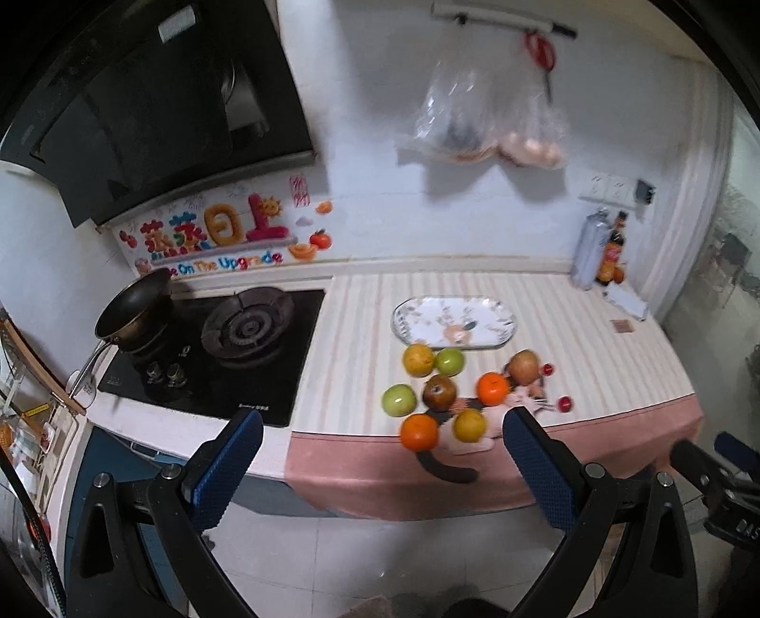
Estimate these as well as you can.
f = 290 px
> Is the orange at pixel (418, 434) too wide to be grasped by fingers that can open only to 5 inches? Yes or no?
No
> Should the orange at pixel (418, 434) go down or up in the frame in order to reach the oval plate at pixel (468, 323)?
Up
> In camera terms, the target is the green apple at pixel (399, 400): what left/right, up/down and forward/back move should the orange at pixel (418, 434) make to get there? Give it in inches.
Left by 1.1 inches, up by 1.8 inches, forward by 1.9 inches
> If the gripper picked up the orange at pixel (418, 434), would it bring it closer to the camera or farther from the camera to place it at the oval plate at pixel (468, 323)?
Farther
